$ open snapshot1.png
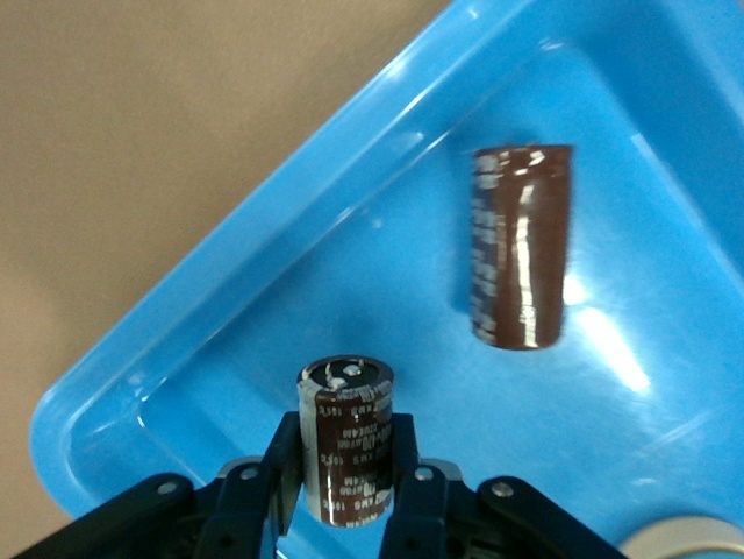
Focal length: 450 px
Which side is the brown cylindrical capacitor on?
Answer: right
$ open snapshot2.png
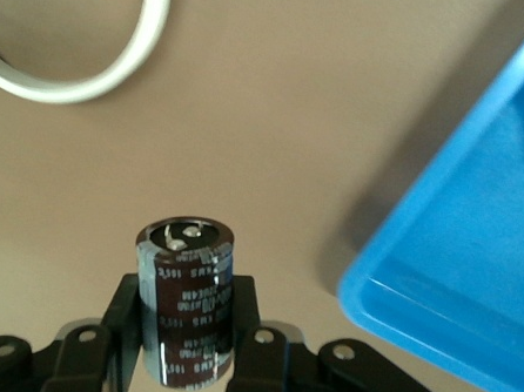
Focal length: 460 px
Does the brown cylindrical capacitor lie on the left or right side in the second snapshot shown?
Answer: left
